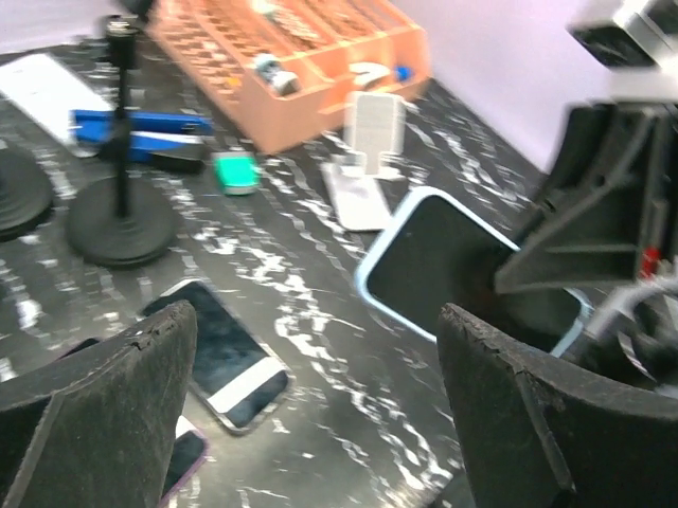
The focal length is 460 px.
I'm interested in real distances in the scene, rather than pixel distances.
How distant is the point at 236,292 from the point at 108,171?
20.5 cm

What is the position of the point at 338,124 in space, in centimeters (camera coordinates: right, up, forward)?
(-0.1, 18.4, 65.4)

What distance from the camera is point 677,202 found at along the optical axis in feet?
0.825

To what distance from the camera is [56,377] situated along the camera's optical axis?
0.083m

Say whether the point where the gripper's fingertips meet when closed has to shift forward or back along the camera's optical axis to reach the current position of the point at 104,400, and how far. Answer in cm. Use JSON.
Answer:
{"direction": "back", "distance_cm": 6.4}

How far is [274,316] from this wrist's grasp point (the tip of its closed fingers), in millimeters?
322

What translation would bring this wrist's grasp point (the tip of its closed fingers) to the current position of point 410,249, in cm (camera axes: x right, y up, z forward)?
(4.8, 2.2, 11.4)

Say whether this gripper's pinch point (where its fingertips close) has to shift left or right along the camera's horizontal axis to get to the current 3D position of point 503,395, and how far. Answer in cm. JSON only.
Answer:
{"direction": "right", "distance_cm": 4.2}

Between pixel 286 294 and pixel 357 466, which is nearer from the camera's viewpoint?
pixel 357 466

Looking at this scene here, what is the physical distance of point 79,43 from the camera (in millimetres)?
604

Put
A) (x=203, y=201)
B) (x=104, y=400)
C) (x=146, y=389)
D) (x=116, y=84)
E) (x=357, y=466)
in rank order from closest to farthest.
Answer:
1. (x=104, y=400)
2. (x=146, y=389)
3. (x=116, y=84)
4. (x=357, y=466)
5. (x=203, y=201)

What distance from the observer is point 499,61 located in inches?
30.09

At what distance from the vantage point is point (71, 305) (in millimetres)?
407

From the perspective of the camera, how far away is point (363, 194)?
58.9cm

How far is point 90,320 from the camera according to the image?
40.5 cm

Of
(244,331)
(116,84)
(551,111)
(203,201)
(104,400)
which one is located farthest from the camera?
(551,111)

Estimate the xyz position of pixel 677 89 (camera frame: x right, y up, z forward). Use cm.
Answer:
(18.0, 8.8, 24.8)

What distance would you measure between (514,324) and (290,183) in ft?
1.161

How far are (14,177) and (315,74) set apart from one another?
358mm

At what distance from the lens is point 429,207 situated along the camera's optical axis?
257 millimetres

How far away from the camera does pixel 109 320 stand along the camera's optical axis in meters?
0.410

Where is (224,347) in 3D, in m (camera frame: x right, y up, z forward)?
(-0.106, -0.087, 0.419)

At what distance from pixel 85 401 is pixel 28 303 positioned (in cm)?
39.4

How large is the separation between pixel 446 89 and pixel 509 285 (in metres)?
0.628

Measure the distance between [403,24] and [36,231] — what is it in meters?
0.602

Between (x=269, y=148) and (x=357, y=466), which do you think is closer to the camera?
(x=357, y=466)

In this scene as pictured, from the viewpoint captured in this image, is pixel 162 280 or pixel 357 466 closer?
pixel 357 466
